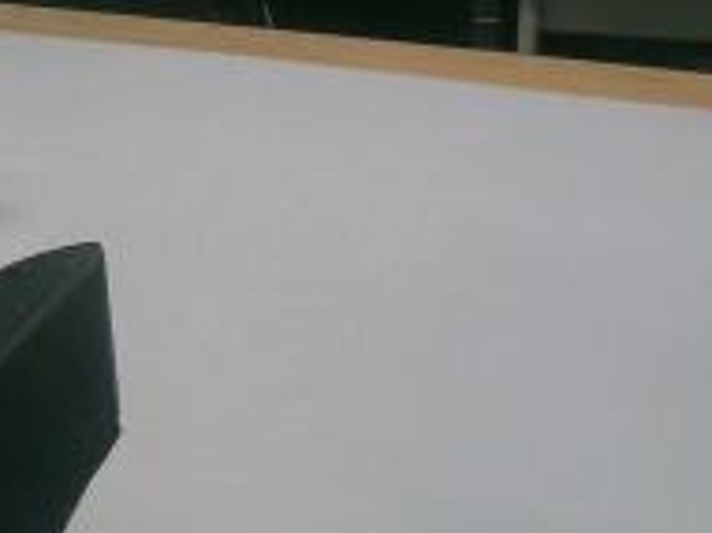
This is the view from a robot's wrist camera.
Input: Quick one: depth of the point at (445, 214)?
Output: The camera is 0.314 meters from the point at (445, 214).
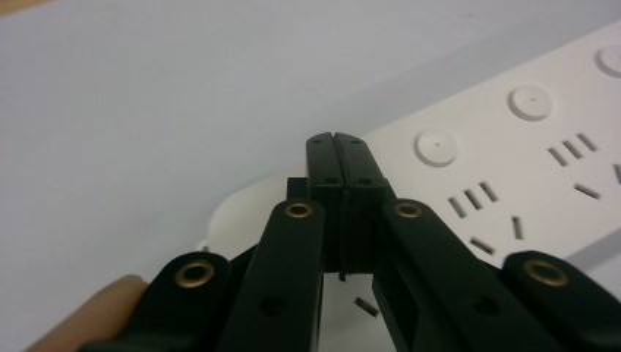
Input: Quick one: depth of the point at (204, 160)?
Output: The camera is 0.157 meters from the point at (204, 160).
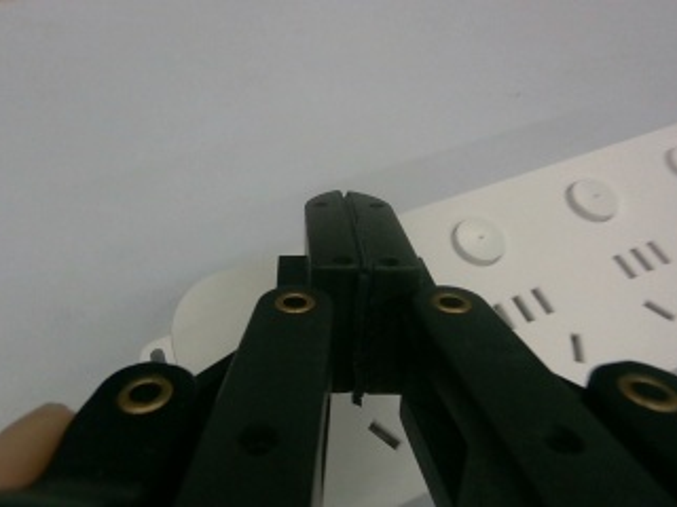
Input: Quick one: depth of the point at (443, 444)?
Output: The camera is 0.072 meters from the point at (443, 444).
